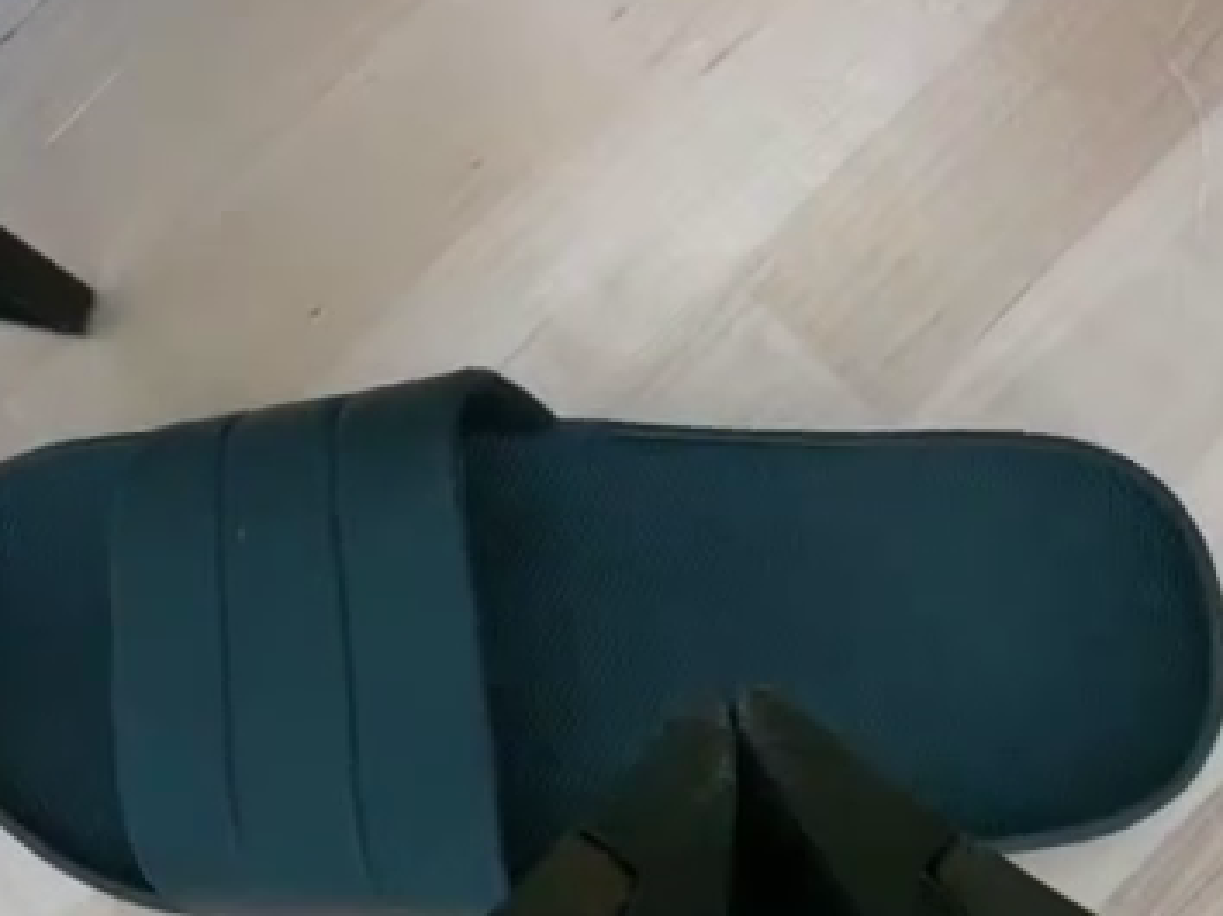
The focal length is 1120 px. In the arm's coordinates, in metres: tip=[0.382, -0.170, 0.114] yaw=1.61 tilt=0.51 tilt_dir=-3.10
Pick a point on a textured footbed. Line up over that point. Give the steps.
Textured footbed: pixel (951, 582)
Spot straight below the gripper: (645, 731)
Gap right in the image ≈ 0.053 m
Gap up in the image ≈ 0.026 m
Image right, in the arm's axes = (cos(yaw), sin(yaw)) = (cos(1.61), sin(1.61)) = (-0.039, 0.999)
Image up, in the arm's axes = (-sin(yaw), cos(yaw)) = (-0.999, -0.039)
Move = gap right × image right + gap up × image up = 0.053 × (-0.039, 0.999) + 0.026 × (-0.999, -0.039) = (-0.028, 0.052) m
New position = tip + move = (0.382, -0.170) + (-0.028, 0.052) = (0.354, -0.118) m
Distance to move = √((-0.028)² + 0.052²) = 0.059 m
Lined up already (within 0.02 m)? 0.059 ≥ 0.02, so no
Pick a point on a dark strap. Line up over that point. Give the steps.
Dark strap: pixel (298, 699)
Spot straight below the gripper: (645, 731)
Gap right in the image ≈ -0.055 m
Gap up in the image ≈ 0.005 m
Image right, in the arm's axes = (cos(yaw), sin(yaw)) = (cos(1.61), sin(1.61)) = (-0.039, 0.999)
Image up, in the arm's axes = (-sin(yaw), cos(yaw)) = (-0.999, -0.039)
Move = gap right × image right + gap up × image up = -0.055 × (-0.039, 0.999) + 0.005 × (-0.999, -0.039) = (-0.003, -0.055) m
New position = tip + move = (0.382, -0.170) + (-0.003, -0.055) = (0.379, -0.225) m
Distance to move = √((-0.003)² + (-0.055)²) = 0.055 m
Lined up already (within 0.02 m)? 0.055 ≥ 0.02, so no
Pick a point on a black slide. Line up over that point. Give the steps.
Black slide: pixel (323, 630)
Spot straight below the gripper: (645, 731)
Gap right in the image ≈ -0.050 m
Gap up in the image ≈ 0.016 m
Image right, in the arm's axes = (cos(yaw), sin(yaw)) = (cos(1.61), sin(1.61)) = (-0.039, 0.999)
Image up, in the arm's axes = (-sin(yaw), cos(yaw)) = (-0.999, -0.039)
Move = gap right × image right + gap up × image up = -0.050 × (-0.039, 0.999) + 0.016 × (-0.999, -0.039) = (-0.014, -0.051) m
New position = tip + move = (0.382, -0.170) + (-0.014, -0.051) = (0.368, -0.221) m
Distance to move = √((-0.014)² + (-0.051)²) = 0.053 m
Lined up already (within 0.02 m)? 0.053 ≥ 0.02, so no
